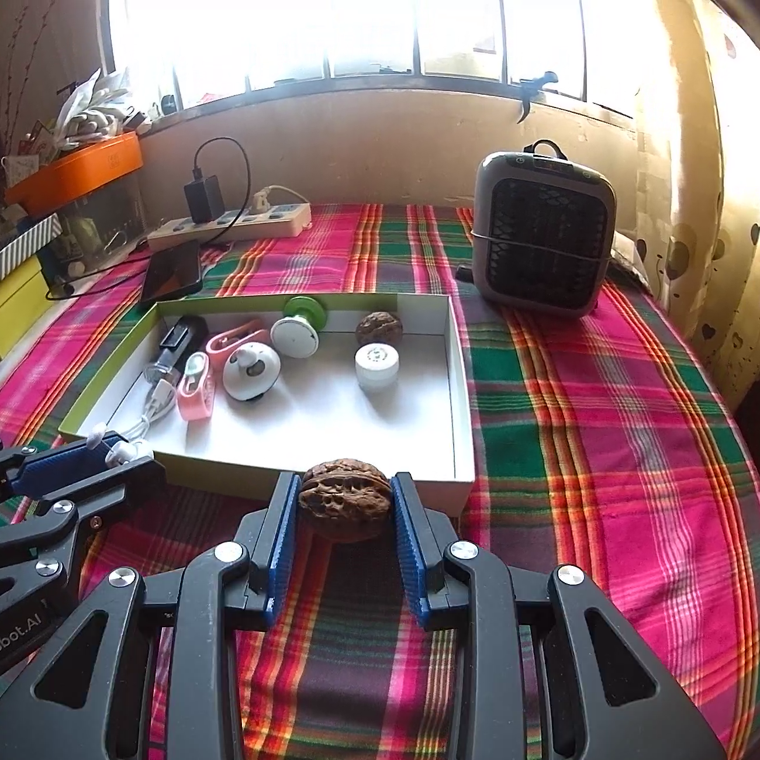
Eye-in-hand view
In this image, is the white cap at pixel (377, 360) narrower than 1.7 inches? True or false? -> True
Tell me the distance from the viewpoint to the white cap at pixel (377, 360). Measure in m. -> 0.216 metres
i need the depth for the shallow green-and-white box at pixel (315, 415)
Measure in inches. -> 8.5 inches
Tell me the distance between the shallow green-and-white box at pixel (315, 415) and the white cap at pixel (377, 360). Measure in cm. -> 5.0 centimetres
